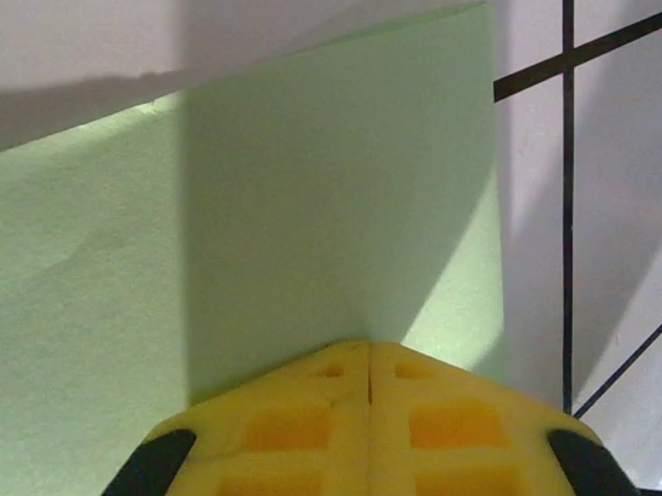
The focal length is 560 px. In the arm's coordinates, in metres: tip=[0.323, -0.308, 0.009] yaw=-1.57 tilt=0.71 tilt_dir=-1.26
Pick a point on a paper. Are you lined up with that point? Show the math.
Paper: at (118, 267)
Where the gripper would land, going straight down: (359, 368)
Offset right in the image ~ -0.036 m
Offset up in the image ~ 0.029 m
Image right, in the arm's axes = (cos(yaw), sin(yaw)) = (cos(-1.57), sin(-1.57)) = (0.001, -1.000)
Image up, in the arm's axes = (-sin(yaw), cos(yaw)) = (1.000, 0.001)
Move = offset right * image right + offset up * image up = -0.036 * (0.001, -1.000) + 0.029 * (1.000, 0.001) = (0.029, 0.036) m
New position = tip + move = (0.323, -0.308) + (0.029, 0.036) = (0.352, -0.272) m
Distance to move = sqrt(0.029**2 + 0.036**2) = 0.046 m
Lined up (within 0.02 m)? 0.046 >= 0.02, so no
